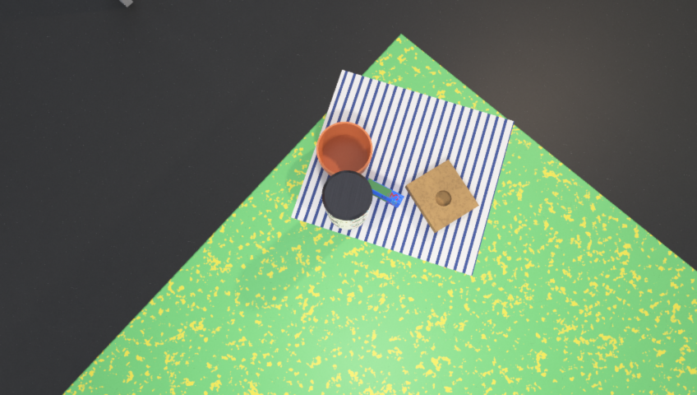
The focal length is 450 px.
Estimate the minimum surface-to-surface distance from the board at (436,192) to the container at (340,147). 6.4 centimetres
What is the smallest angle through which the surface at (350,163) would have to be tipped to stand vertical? 90°
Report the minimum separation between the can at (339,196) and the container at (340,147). 0.8 centimetres
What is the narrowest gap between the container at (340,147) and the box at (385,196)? 1.3 centimetres
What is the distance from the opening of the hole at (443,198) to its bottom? 1.0 centimetres
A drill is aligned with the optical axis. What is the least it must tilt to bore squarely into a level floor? 10°
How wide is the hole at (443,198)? 2.5 centimetres
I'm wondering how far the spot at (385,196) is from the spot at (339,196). 10.7 centimetres
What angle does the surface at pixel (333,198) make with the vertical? 90°
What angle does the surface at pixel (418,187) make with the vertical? 90°
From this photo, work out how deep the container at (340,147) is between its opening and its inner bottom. 4.3 centimetres
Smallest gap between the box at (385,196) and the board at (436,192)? 1.5 centimetres
